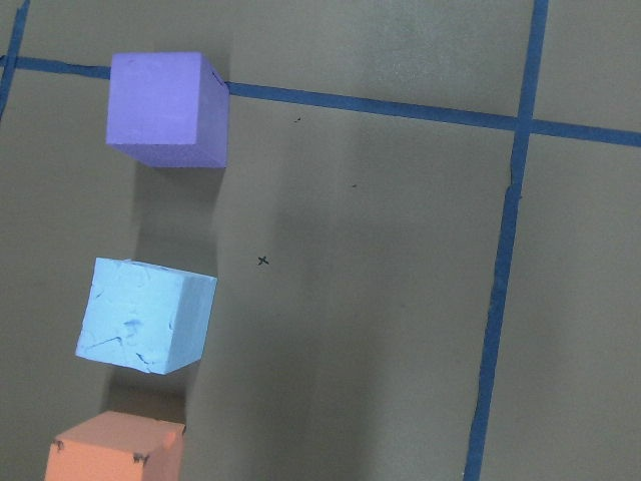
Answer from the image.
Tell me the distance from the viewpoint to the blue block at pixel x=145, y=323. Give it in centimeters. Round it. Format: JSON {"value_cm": 28}
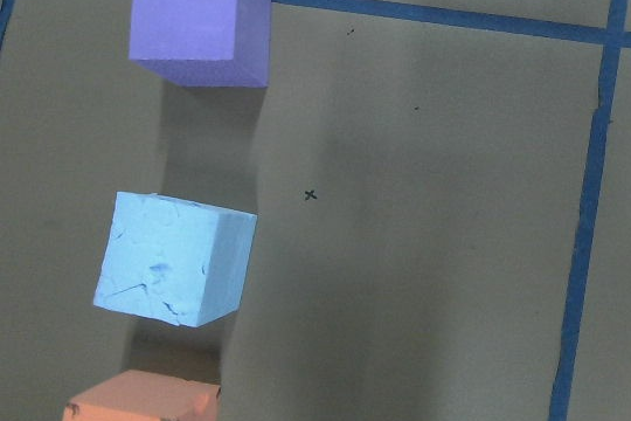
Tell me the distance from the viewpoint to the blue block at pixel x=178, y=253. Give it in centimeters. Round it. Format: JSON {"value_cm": 28}
